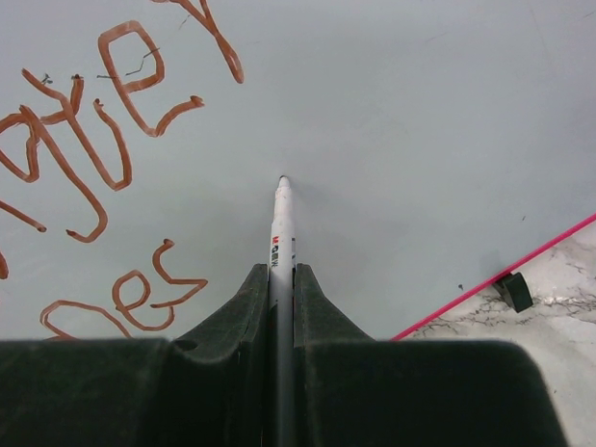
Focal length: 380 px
Find the difference in distance from the camera, pixel (551,299) versus pixel (367,28). -> That's about 121 millimeters.
Compare the depth of pixel (5,182) and pixel (70,396); which is closer to the camera? -> Pixel (70,396) is the nearer one.
How much distance separates the camera from pixel (533,285)? -> Looks like 278 millimeters.
Answer this for the image: pixel (204,88) closer to the camera than pixel (434,365)? Write 1 for yes and 0 for no. -> 0
Pixel (367,28) is how far from pixel (533,285)? -> approx 231 millimeters
Any idea how far pixel (70,396) is from pixel (5,182)? -> That's roughly 156 millimeters.
